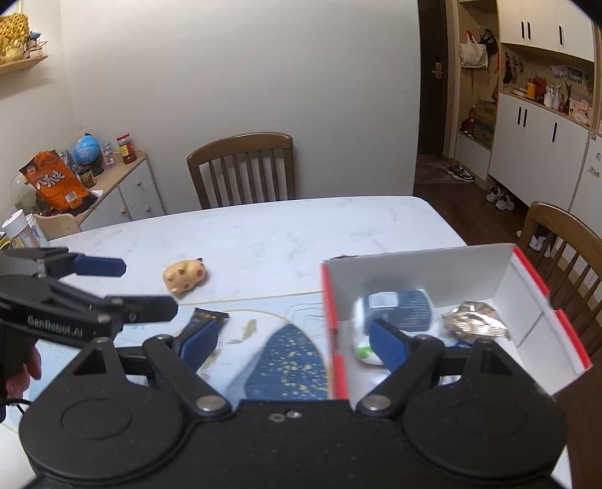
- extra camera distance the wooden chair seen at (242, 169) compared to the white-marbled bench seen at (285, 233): 26.1 inches.
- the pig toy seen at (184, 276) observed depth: 17.1 inches.
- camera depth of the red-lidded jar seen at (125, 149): 41.4 inches.
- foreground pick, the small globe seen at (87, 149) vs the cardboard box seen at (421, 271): The cardboard box.
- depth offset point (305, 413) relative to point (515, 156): -62.8 inches.
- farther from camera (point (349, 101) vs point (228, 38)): Point (349, 101).
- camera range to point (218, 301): 17.1 inches.
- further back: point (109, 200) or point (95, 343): Point (109, 200).
